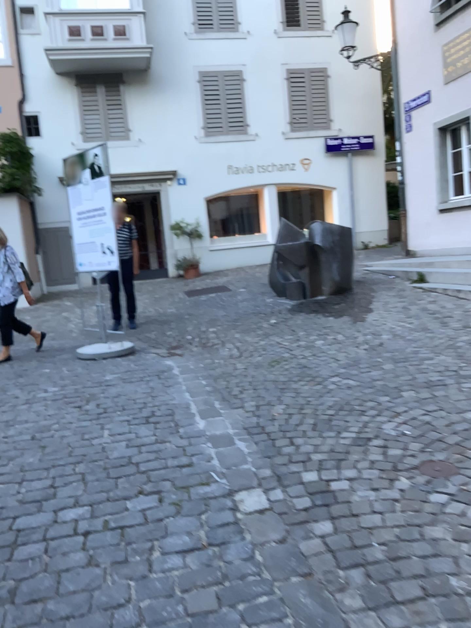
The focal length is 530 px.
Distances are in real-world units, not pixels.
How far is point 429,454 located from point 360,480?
443 millimetres

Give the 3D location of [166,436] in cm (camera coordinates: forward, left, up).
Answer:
(332, 43, -82)

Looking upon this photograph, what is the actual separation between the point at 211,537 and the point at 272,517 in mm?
286

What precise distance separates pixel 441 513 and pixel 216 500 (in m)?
1.00

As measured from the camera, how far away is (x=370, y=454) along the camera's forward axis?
2771mm

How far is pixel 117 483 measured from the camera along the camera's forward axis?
2736 mm

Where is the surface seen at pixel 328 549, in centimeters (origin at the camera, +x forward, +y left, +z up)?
(203, -36, -94)

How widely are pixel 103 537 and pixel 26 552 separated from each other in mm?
315

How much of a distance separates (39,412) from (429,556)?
9.92 ft

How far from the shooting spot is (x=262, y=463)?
2830 mm

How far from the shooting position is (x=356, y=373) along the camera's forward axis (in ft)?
13.9

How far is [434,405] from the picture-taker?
3.33 meters

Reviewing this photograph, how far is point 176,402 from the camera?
13.1 feet

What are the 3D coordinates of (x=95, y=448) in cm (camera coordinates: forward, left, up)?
(320, 84, -86)

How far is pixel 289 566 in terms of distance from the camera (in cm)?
196

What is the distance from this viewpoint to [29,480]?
9.34 feet

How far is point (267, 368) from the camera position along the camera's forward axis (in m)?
4.69
